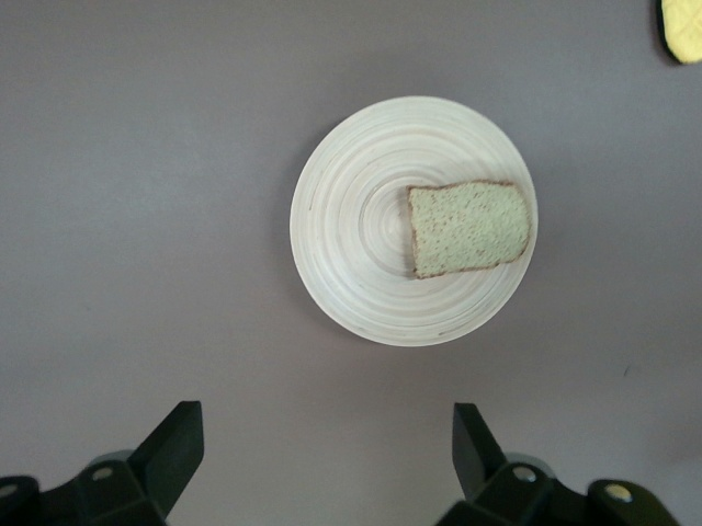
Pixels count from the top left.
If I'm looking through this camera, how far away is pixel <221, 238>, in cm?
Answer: about 53cm
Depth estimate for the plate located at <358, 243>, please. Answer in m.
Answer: about 0.54m
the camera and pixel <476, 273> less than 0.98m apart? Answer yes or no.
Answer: yes
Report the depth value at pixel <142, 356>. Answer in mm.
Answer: about 553mm
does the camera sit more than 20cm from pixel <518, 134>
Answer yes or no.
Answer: yes
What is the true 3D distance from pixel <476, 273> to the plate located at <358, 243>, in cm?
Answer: about 16cm
